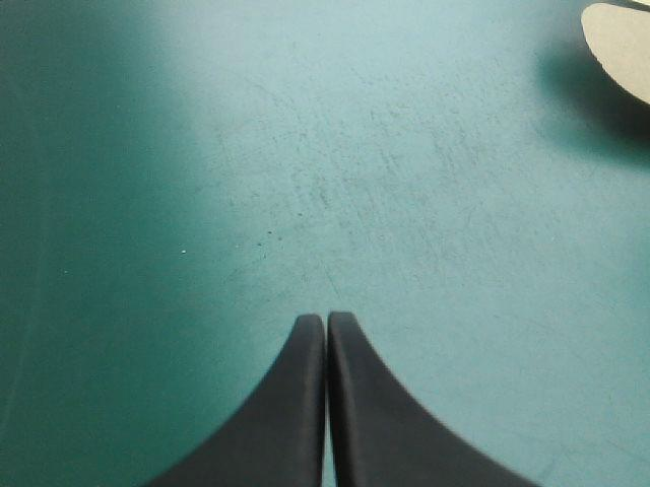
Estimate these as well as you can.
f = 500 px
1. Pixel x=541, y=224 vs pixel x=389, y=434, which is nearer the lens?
pixel x=389, y=434
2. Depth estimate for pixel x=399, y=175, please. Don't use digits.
forty-four centimetres
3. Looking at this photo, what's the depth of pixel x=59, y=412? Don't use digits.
thirty-two centimetres
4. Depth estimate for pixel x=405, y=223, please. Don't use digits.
forty centimetres
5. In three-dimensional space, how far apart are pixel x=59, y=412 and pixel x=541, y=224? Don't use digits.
thirty-seven centimetres
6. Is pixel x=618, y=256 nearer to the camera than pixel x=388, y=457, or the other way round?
pixel x=388, y=457
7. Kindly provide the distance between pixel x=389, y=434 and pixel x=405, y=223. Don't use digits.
thirty-four centimetres
